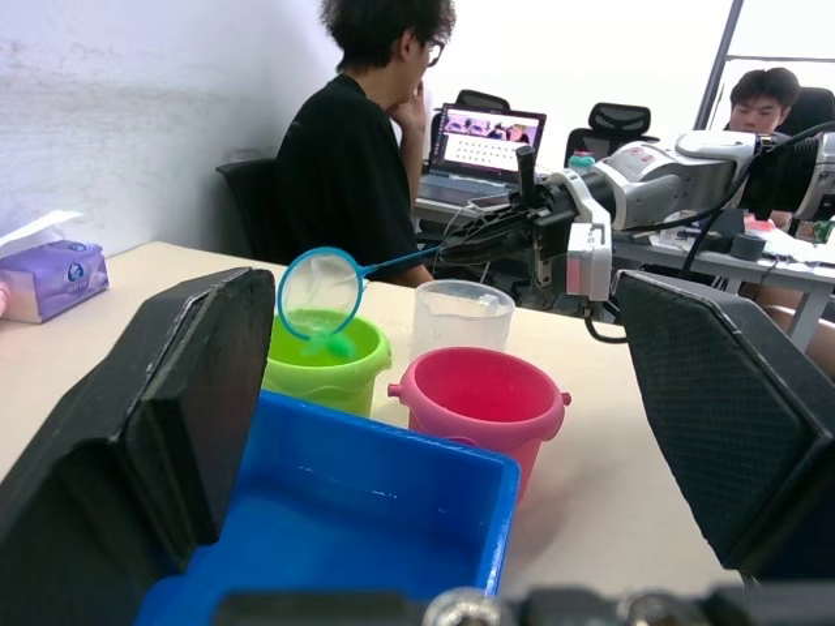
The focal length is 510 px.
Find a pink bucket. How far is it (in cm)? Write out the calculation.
Position in the image: (483, 398)
Edge pixels: (415, 361), (541, 441)
Apparent span = √((541 − 415)² + (441 − 361)²) = 149 px
Real span ≈ 10.4 cm
Distance = focal length × real span / apparent span = 510 × 10.4 / 149 = 35.6 cm
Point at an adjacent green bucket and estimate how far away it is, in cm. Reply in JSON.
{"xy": [332, 381], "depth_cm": 34.5}
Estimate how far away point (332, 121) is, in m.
0.945
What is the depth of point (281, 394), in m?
0.333
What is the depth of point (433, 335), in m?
0.403
